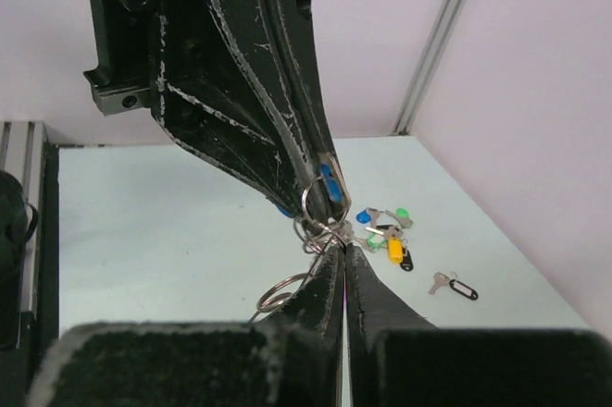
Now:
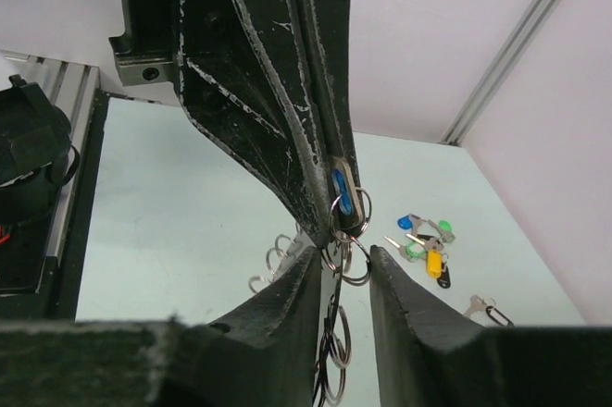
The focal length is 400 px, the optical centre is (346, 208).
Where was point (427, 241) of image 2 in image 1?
[386, 231]
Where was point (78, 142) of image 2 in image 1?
[34, 199]
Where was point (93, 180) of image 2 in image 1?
[55, 233]
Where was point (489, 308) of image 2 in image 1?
[452, 281]
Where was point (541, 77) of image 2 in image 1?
[468, 59]
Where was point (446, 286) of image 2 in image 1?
[409, 269]
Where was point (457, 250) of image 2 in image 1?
[417, 233]
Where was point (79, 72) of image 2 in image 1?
[23, 130]
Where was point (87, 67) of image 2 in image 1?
[31, 124]
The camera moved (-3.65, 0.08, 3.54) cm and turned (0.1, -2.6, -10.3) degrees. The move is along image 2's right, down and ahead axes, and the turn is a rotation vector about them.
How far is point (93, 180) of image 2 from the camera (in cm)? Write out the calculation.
Match in image 1: (55, 233)
Lens distortion: small
Corrected for the turn = (55, 233) rotated by (-0.1, 2.6, 10.3) degrees = (82, 184)
Disparity in x = 82 - 93 = -11 px
Pixels from centre = 82 - 346 = -264 px
Depth = (focal length * move right - pixels from centre * move ahead) / disparity = (400 * (-3.65) - (-264) * 3.54) / (-11) = (-1460 - (-934.56)) / (-11) = -525.44 / (-11) = 47.8 cm
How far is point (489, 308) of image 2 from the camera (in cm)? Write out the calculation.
Match in image 1: (452, 281)
Lens distortion: small
Corrected for the turn = (452, 281) rotated by (-0.1, 2.6, 10.3) degrees = (457, 302)
Disparity in x = 457 - 489 = -32 px
Pixels from centre = 457 - 346 = 111 px
Depth = (focal length * move right - pixels from centre * move ahead) / disparity = (400 * (-3.65) - 111 * 3.54) / (-32) = (-1460 - 392.94) / (-32) = -1852.94 / (-32) = 57.9 cm
